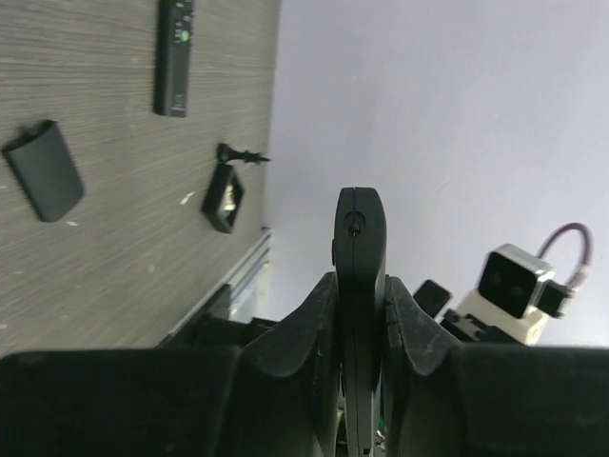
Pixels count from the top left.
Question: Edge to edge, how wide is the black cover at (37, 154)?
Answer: 3.5 cm.

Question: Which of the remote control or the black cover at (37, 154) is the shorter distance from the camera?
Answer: The black cover.

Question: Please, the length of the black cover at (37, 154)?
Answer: 5.5 cm.

